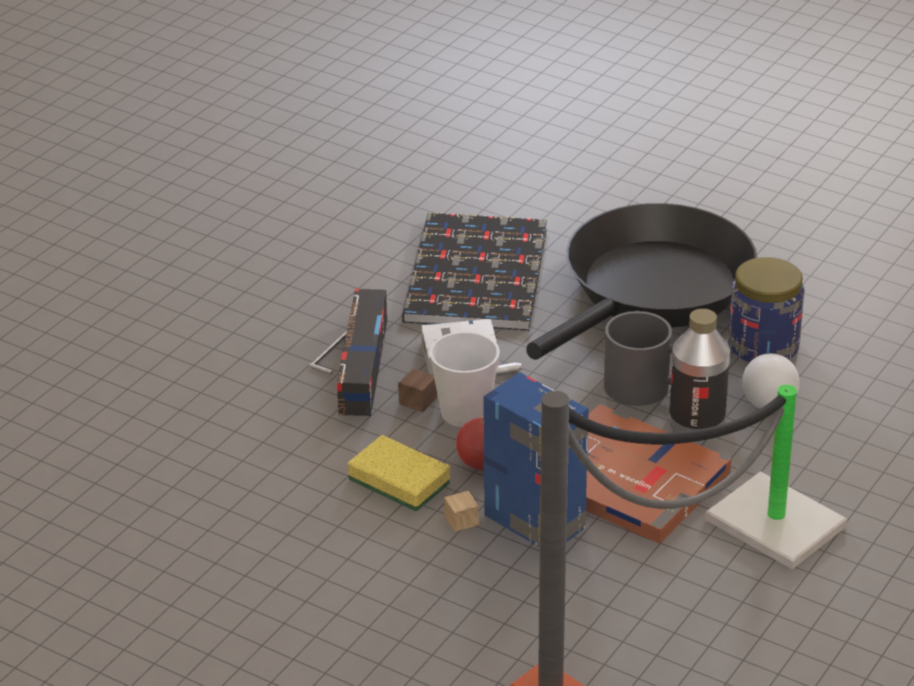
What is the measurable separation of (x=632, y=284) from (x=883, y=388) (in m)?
0.358

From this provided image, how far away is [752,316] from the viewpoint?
9.194 feet

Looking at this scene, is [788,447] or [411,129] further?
[411,129]

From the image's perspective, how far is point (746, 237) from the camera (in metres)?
2.991

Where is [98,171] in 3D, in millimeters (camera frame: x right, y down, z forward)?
(-489, -233, 3223)

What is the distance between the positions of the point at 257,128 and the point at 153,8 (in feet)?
1.329

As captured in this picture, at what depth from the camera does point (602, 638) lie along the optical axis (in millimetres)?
2461

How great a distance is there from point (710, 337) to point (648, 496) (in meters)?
0.199

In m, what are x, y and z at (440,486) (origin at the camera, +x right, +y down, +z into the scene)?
(-0.019, 0.161, 2.653)

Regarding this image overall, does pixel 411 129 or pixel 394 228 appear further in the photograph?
pixel 411 129

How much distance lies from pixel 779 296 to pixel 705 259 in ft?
0.835

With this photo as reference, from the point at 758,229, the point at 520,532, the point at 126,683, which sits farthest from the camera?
the point at 758,229

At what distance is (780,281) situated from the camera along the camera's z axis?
2800mm

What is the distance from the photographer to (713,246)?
9.951ft

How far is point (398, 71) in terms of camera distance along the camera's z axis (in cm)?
343.8

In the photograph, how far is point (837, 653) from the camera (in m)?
2.438

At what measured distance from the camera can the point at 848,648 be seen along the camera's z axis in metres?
2.443

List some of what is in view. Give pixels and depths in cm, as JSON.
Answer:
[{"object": "cup", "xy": [463, 374], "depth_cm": 269.4}, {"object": "box", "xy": [362, 353], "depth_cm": 279.2}]
